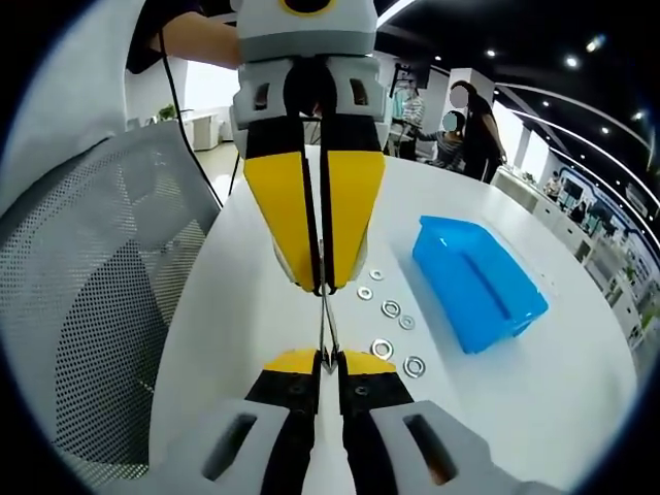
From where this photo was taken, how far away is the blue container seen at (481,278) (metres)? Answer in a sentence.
The camera is separated from the blue container seen at (481,278) by 0.25 m.
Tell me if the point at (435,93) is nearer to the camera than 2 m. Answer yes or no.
No
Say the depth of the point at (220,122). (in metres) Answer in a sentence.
The estimated depth of the point at (220,122) from the camera is 3.46 m.
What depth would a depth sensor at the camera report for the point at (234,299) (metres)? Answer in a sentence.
The point at (234,299) lies at roughly 0.18 m from the camera.
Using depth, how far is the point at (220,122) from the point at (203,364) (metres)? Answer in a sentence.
Taking depth into account, the point at (220,122) and the point at (203,364) are 4.84 m apart.
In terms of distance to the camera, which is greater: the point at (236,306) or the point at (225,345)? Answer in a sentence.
Ranking the point at (236,306) and the point at (225,345) by depth, the farther comes out as the point at (236,306).
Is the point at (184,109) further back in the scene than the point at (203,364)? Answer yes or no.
Yes
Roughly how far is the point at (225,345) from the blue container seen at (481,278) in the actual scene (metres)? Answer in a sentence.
A straight line from the point at (225,345) to the blue container seen at (481,278) would be 0.31 m long.
